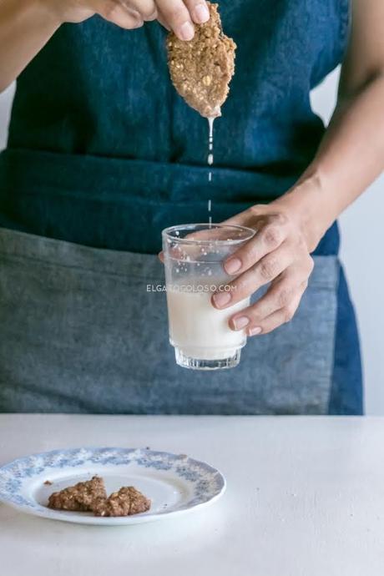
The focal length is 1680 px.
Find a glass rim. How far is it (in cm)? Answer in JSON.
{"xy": [208, 226], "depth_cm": 145.0}
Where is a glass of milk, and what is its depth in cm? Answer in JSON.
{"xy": [198, 290], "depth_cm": 141.9}
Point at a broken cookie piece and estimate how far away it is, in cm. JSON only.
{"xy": [122, 503], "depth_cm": 127.0}
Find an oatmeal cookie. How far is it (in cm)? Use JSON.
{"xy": [78, 496], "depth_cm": 127.9}
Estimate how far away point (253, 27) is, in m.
1.620
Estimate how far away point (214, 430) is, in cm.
148.1
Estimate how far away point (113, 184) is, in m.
1.634
